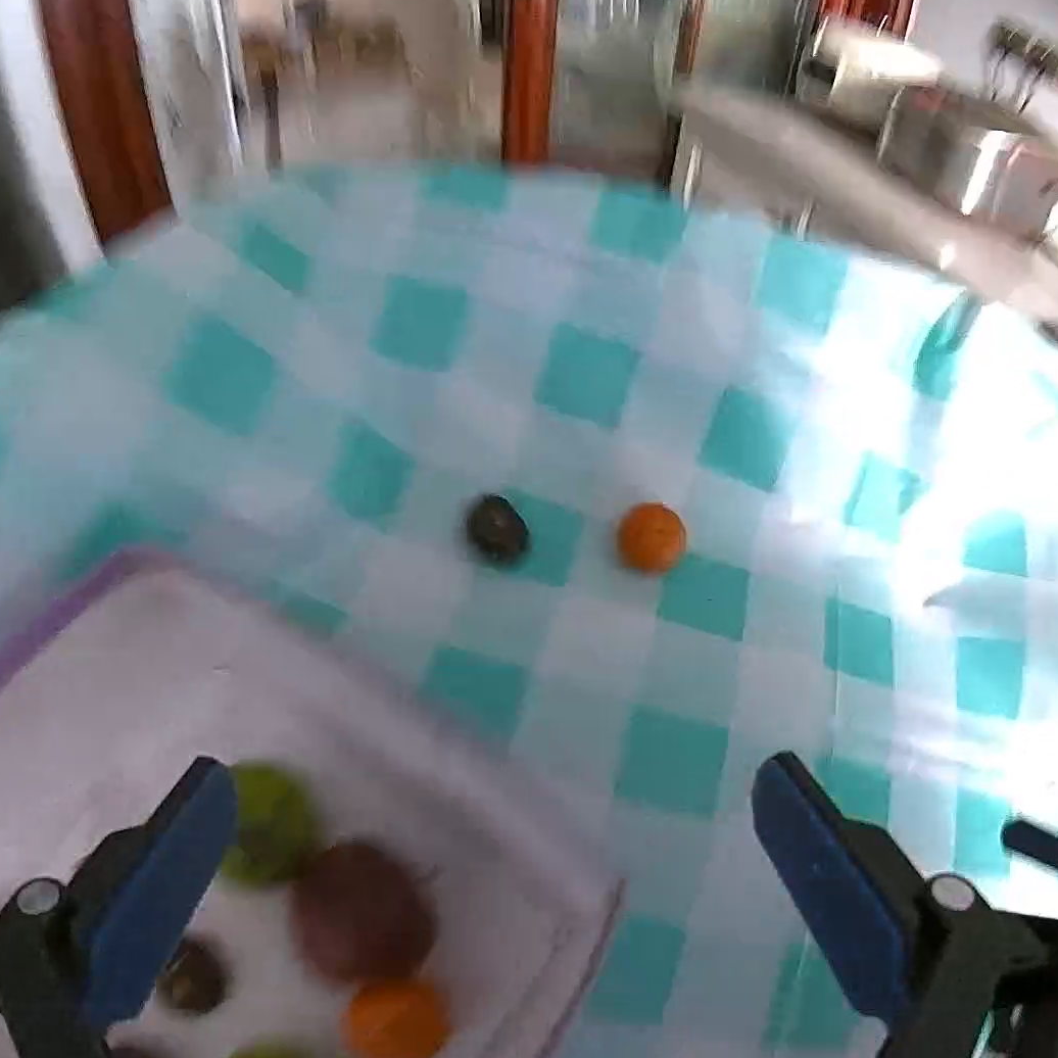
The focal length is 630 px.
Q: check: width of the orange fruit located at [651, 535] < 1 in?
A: Nope
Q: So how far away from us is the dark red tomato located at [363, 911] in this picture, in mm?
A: 230 mm
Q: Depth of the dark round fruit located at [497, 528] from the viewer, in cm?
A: 37.2 cm
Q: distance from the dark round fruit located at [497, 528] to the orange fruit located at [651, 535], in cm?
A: 9.3 cm
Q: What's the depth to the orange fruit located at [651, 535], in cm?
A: 37.2 cm
